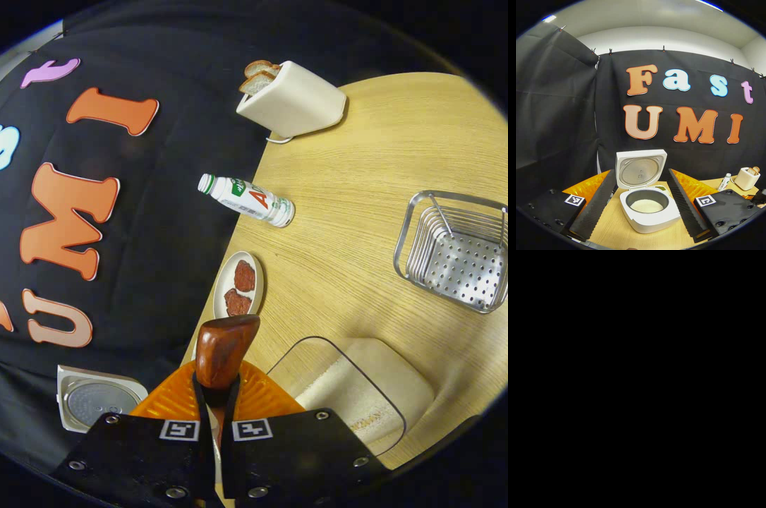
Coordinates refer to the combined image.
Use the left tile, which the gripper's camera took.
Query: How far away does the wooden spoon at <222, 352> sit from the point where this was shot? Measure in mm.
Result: around 86 millimeters
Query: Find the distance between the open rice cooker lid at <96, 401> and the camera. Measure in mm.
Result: around 306 millimeters
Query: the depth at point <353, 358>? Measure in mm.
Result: around 239 millimeters
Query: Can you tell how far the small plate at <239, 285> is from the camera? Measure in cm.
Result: around 53.8 centimeters
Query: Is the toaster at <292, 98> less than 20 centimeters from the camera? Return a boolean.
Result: false
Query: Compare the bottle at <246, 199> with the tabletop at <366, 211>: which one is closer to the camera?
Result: the tabletop
